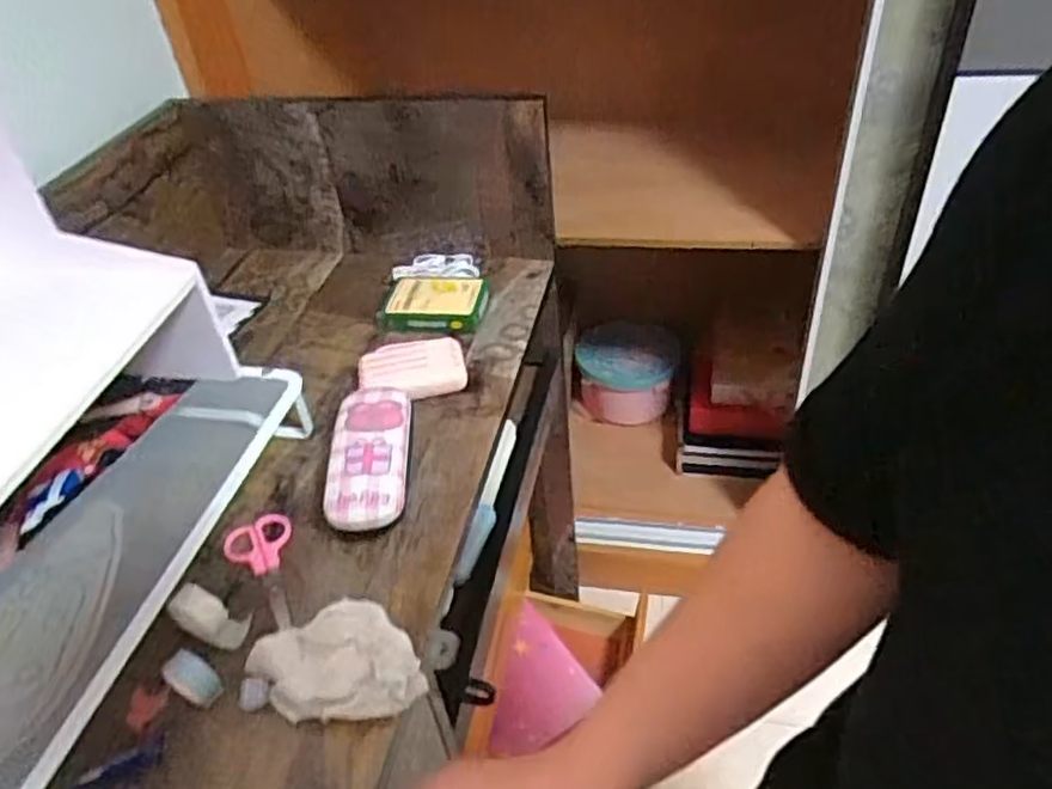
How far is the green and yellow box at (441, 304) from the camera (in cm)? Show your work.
Opposite edges: (383, 305), (487, 304)
Physical span across the view ≈ 11.2 cm
Apparent span = √((487 - 383)² + (305 - 304)²) = 104 px
Focal length ≈ 770 px
Depth = focal length · physical span / apparent span = 770 · 11.2 / 104 = 82.9 cm
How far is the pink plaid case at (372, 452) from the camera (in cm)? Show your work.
Opposite edges: (375, 388), (363, 532)
Physical span across the view ≈ 12.1 cm
Apparent span = √((375 - 363)² + (532 - 388)²) = 144 px
Depth = focal length · physical span / apparent span = 770 · 12.1 / 144 = 64.7 cm
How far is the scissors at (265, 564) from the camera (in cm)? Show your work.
Opposite edges: (277, 512), (276, 627)
Physical span across the view ≈ 8.8 cm
Apparent span = √((277 - 276)² + (627 - 512)²) = 115 px
Depth = focal length · physical span / apparent span = 770 · 8.8 / 115 = 58.9 cm
